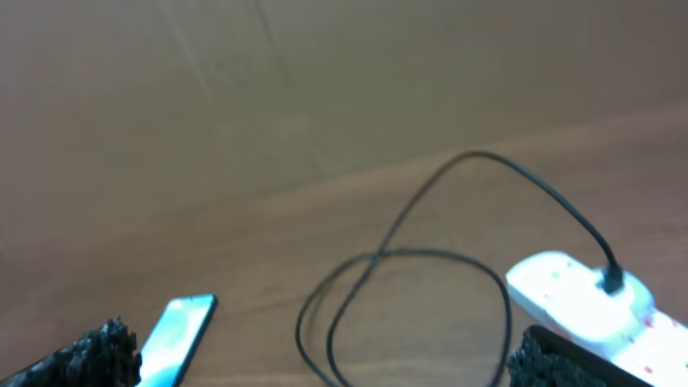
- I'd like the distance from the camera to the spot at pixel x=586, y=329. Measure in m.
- around 0.277m
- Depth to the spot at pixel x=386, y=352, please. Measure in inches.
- around 14.4in
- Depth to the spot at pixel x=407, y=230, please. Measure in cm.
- around 50.6cm
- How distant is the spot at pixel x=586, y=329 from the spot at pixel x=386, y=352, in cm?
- around 16.8cm
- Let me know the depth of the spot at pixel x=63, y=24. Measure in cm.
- around 59.5cm
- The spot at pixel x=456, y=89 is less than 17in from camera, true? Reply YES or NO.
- NO
